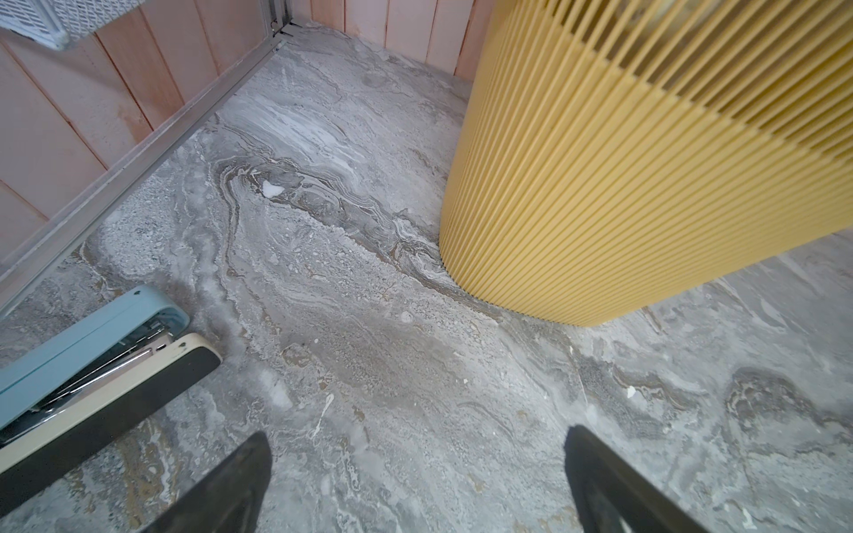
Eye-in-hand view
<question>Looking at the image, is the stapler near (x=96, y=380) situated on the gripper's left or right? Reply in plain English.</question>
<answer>Left!</answer>
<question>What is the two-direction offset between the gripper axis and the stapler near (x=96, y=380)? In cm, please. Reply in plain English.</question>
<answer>Move the gripper 19.2 cm left and 4.6 cm down.</answer>
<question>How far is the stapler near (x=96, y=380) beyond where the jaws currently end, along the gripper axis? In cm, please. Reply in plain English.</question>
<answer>7.5 cm ahead.</answer>
